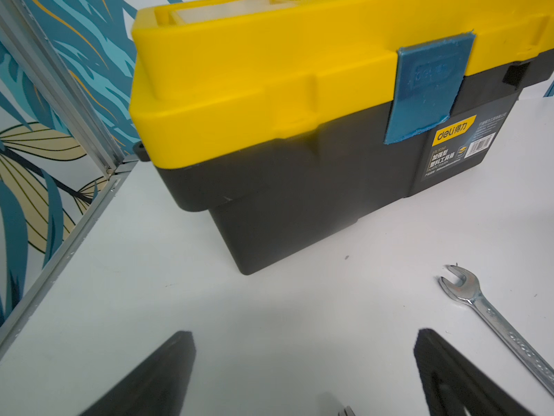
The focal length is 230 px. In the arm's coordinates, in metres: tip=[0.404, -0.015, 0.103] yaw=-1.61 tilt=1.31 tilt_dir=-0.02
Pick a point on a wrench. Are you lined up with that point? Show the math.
Wrench: at (466, 293)
Going straight down, the gripper lands at: (309, 394)
Offset right in the picture ≈ 0.131 m
Offset up in the picture ≈ 0.060 m
Picture right, in the arm's axes = (cos(yaw), sin(yaw)) = (cos(-1.61), sin(-1.61)) = (-0.039, -0.999)
Picture up, in the arm's axes = (-sin(yaw), cos(yaw)) = (0.999, -0.039)
Move = offset right × picture right + offset up × picture up = 0.131 × (-0.039, -0.999) + 0.060 × (0.999, -0.039) = (0.055, -0.133) m
New position = tip + move = (0.404, -0.015) + (0.055, -0.133) = (0.459, -0.148) m
Distance to move = √(0.055² + (-0.133)²) = 0.144 m
Lined up (within 0.02 m)? 0.144 ≥ 0.02, so no
